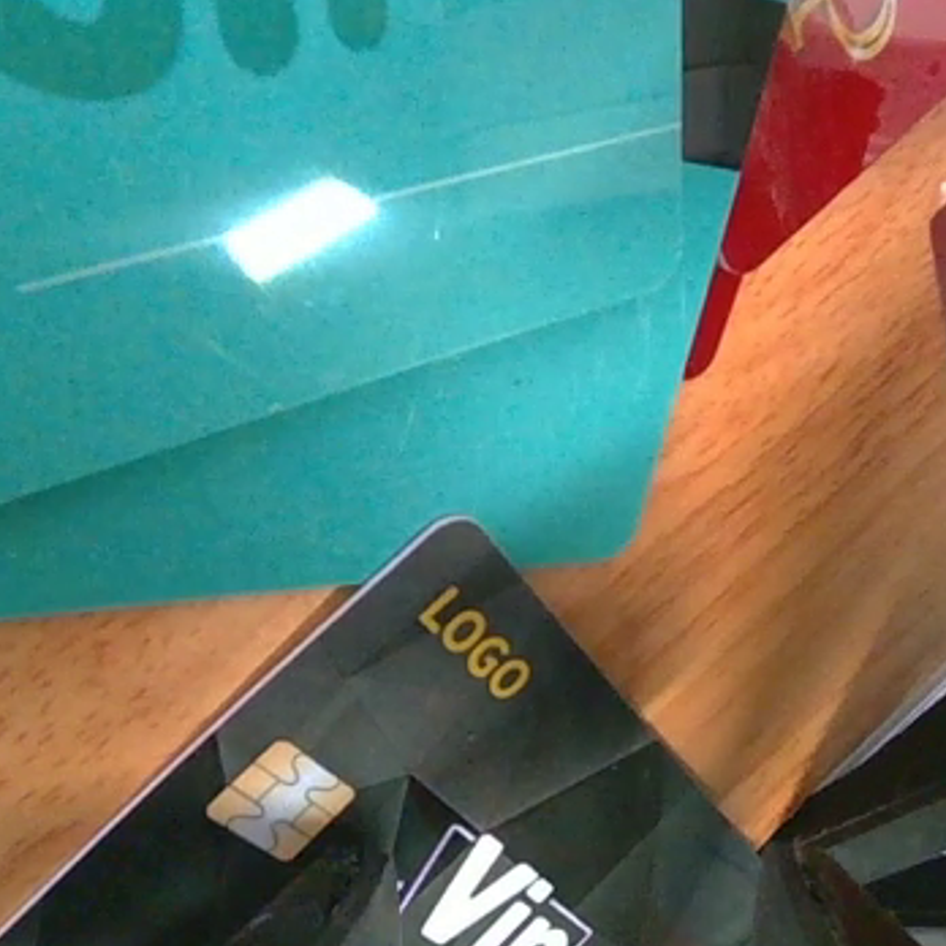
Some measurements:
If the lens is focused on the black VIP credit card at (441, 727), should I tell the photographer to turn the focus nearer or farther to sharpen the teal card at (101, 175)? Nearer.
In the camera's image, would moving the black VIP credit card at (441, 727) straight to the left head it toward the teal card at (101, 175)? Yes.
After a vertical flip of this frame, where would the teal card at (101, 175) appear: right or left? Left.
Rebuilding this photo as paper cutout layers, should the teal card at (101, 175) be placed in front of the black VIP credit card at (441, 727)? Yes.
